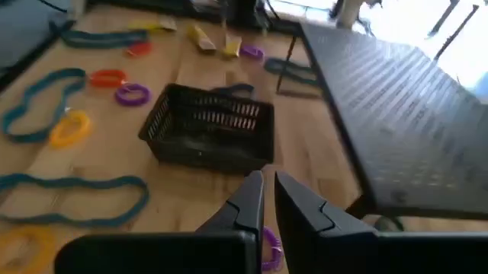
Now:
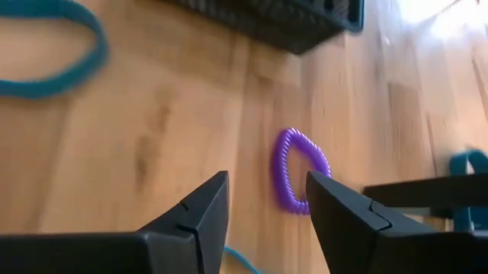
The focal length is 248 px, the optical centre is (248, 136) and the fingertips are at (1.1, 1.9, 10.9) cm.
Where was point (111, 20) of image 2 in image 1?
[149, 178]
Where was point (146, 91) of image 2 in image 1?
[167, 211]
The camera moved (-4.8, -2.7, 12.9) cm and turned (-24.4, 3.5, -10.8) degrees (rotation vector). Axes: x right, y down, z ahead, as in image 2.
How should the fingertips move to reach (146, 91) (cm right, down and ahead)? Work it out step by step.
Same point in image 1: (167, 211)
Lens distortion: small
With the camera's turn undone = (167, 211) rotated by (24.4, -3.5, 10.8) degrees = (149, 86)
Disparity in y = 86 − 91 = -5 px, too small to triangulate
Depth ≈ 14.2 cm
Right of the camera = (x − centre x) × depth / focal length = (146 − 248) × 14.2 / 248 = -5.8 cm
Down from the camera = (y − centre y) × depth / focal length = (91 − 136) × 14.2 / 248 = -2.6 cm
Offset = (right, down, depth) − fingertips = (-5.8, -2.6, 14.2) − (1.1, 1.9, 10.9) = (-6.9, -4.5, 3.3) cm
If I closed now, would that point be between the fingertips? no
